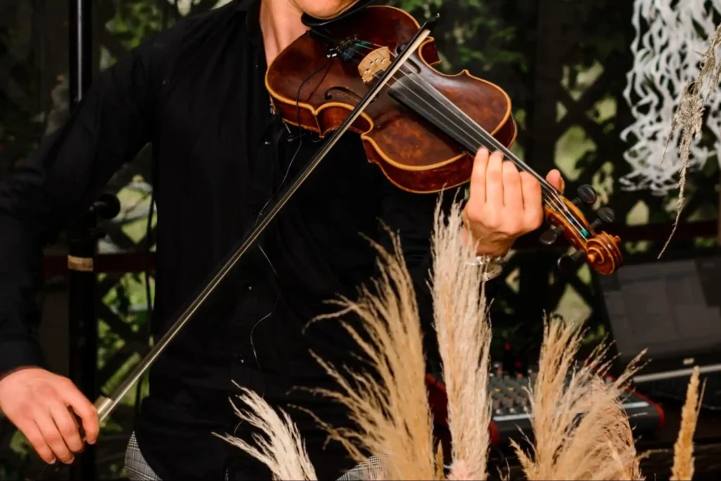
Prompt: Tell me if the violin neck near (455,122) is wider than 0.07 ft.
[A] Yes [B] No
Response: [A]

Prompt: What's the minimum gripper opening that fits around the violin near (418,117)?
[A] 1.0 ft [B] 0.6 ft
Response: [B]

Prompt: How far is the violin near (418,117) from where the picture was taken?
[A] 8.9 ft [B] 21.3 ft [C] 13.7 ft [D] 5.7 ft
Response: [D]

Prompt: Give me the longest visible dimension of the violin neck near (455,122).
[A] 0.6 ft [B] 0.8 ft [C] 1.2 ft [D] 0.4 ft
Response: [B]

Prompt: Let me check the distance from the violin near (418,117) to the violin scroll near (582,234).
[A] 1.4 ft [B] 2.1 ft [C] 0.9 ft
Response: [C]

